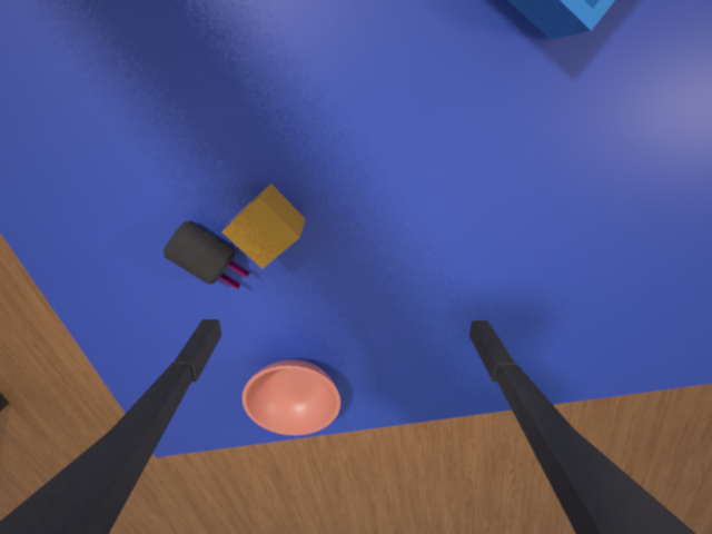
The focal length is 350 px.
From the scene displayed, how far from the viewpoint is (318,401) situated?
312mm

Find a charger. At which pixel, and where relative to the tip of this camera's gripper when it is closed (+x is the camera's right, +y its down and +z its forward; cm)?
[203,254], offset (-9.6, -3.2, 9.3)

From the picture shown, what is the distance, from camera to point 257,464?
165.6 centimetres

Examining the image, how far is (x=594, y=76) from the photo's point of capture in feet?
0.674

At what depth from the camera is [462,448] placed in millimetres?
1628

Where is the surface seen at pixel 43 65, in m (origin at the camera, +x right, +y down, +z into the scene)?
(-0.177, -0.115, 0.198)

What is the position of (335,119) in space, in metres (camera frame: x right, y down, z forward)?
(-0.013, -0.090, 0.214)

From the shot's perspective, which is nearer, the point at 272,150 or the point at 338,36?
the point at 338,36

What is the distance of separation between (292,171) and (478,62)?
128mm

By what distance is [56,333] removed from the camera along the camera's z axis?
128.8 centimetres

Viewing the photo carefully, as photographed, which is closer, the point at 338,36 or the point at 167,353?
the point at 338,36

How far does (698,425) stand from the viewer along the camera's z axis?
5.185 feet

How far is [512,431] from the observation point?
157.7 cm

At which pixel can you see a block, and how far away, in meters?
[266,227], 0.210 meters

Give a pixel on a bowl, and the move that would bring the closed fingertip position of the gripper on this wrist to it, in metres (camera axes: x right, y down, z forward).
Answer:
(292, 397), offset (-0.054, 0.094, 0.181)

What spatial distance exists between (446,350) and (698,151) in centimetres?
21.8

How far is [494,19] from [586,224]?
0.148m

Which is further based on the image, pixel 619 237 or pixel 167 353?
pixel 167 353

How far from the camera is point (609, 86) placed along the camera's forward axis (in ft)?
0.682

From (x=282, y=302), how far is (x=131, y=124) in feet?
0.498
